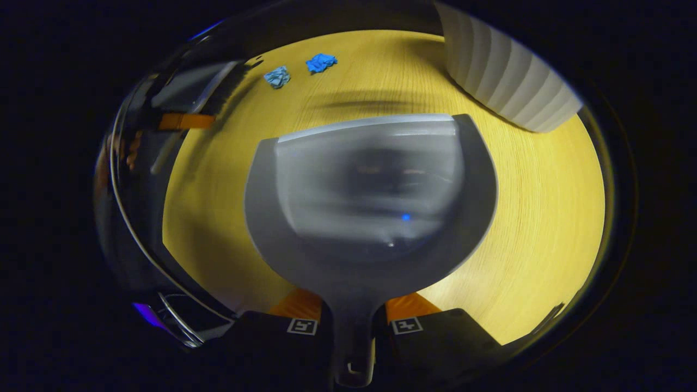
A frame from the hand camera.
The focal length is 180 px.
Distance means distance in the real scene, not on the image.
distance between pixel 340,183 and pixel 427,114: 11.0 cm.
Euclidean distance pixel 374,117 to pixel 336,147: 4.9 cm.
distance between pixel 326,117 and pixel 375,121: 6.0 cm.
